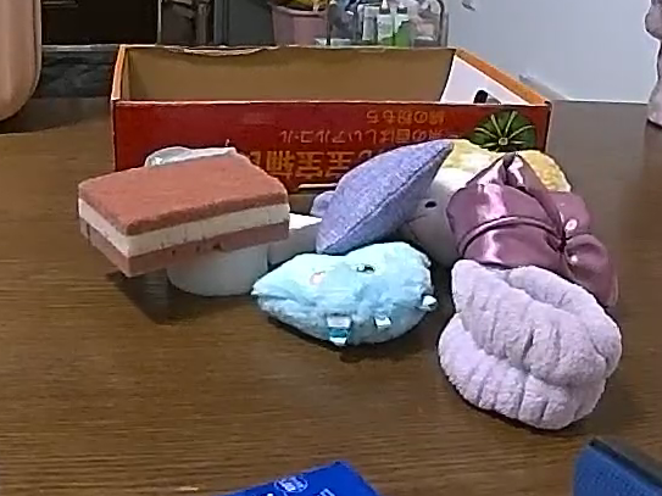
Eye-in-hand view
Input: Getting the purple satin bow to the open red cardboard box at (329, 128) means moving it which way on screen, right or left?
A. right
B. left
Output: B
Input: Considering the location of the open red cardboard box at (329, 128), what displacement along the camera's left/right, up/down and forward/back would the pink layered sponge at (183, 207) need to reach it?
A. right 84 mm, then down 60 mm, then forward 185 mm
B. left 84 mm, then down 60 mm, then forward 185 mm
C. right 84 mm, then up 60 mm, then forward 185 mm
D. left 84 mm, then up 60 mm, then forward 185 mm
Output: C
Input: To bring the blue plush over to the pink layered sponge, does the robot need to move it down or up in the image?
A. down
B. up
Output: B
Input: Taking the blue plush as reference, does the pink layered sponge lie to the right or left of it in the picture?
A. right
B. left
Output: B
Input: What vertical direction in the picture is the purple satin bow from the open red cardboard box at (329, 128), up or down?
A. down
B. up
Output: A
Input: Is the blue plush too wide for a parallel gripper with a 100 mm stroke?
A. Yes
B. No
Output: B
